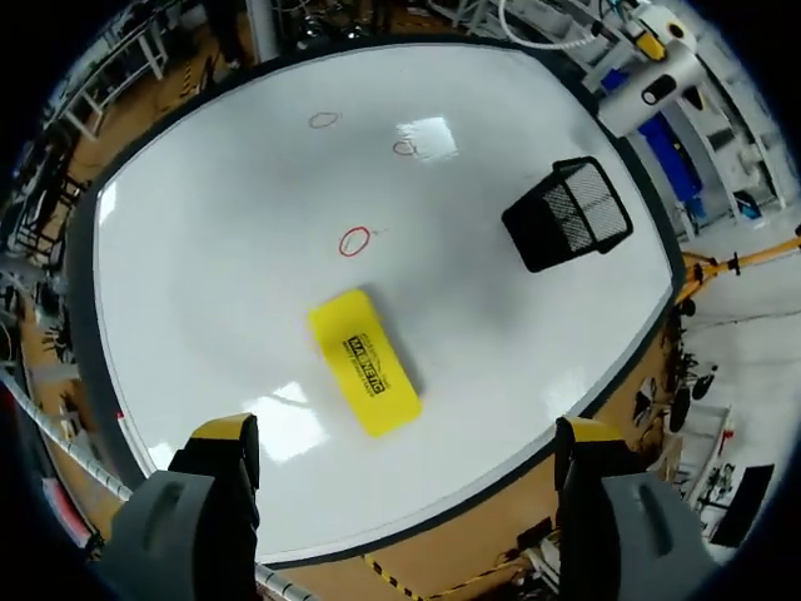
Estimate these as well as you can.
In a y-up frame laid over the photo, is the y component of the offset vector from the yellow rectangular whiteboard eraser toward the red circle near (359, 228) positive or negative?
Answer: positive
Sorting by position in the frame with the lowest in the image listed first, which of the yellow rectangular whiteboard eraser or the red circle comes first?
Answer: the yellow rectangular whiteboard eraser
